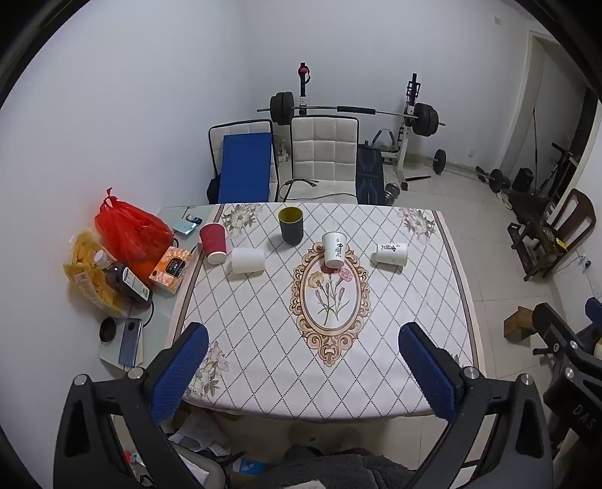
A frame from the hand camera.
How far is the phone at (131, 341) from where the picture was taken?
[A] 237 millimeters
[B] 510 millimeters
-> B
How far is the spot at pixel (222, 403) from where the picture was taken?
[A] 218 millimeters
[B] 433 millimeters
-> B
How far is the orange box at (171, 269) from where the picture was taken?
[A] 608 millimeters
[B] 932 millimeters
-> A
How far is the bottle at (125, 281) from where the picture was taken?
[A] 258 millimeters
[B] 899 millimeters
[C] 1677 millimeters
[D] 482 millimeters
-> D
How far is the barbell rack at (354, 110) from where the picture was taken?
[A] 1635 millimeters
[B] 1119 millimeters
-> A
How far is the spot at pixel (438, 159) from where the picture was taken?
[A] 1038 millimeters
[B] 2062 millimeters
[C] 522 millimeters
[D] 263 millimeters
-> B
